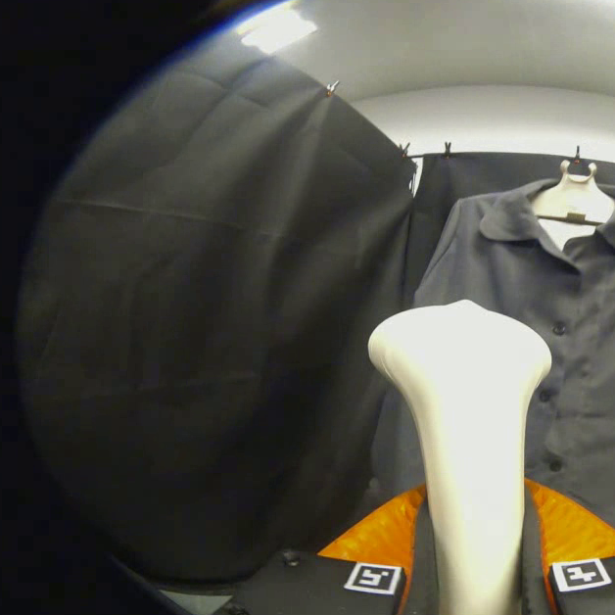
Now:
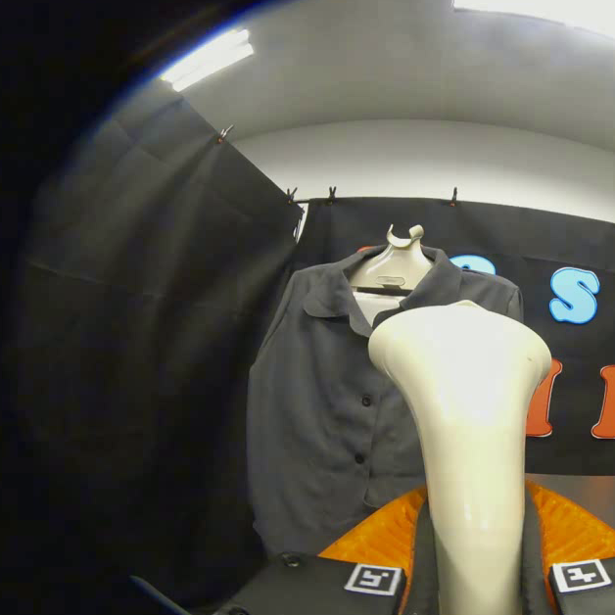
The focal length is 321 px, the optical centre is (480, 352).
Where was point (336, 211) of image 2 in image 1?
[455, 164]
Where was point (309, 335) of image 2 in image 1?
[488, 258]
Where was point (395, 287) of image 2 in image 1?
[580, 217]
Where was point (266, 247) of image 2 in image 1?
[384, 196]
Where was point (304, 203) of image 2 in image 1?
[418, 157]
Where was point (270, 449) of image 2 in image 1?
hidden
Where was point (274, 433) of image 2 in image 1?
hidden
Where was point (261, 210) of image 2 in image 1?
[377, 161]
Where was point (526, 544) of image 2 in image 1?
on the gripper
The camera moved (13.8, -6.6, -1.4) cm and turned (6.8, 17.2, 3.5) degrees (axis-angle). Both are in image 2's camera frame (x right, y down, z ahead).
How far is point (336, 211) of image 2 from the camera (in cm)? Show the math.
Match in image 1: (455, 164)
Lens distortion: too large to triangulate
Depth by eye ≈ 131.7 cm
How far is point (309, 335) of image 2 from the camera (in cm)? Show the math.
Match in image 1: (488, 258)
Lens distortion: too large to triangulate
Depth by eye ≈ 45.6 cm
